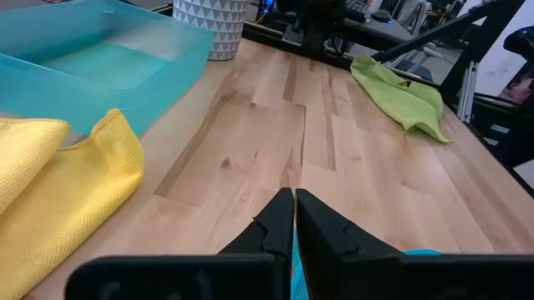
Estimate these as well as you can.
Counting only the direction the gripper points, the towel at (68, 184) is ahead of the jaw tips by 0.070 metres.
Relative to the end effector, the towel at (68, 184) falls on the left.
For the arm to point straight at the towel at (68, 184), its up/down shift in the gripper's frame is 0.029 metres down.
